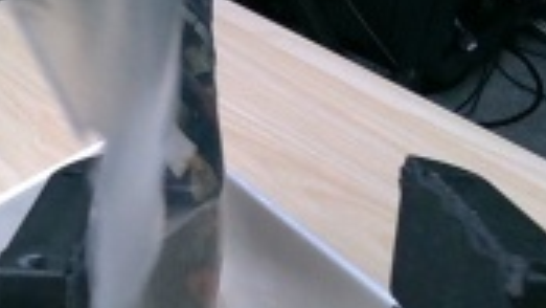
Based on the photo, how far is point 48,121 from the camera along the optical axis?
0.423 meters

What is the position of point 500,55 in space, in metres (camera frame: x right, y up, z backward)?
(0.508, 0.224, -1.610)

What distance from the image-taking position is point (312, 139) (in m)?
0.415

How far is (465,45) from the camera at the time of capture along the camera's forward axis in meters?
1.472

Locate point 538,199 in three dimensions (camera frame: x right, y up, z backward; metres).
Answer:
(0.141, -0.024, -0.384)

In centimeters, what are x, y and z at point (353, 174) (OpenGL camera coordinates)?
(4.4, -1.1, -39.5)

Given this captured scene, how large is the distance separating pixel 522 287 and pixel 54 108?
1.315ft

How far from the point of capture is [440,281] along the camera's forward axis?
90 mm

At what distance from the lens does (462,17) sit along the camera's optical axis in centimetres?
146.4

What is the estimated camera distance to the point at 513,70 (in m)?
1.613

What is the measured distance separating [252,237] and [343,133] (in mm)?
173

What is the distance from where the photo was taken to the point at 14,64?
0.469m

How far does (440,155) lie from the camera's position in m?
0.409

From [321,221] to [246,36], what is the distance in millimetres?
186

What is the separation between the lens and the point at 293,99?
17.57 inches
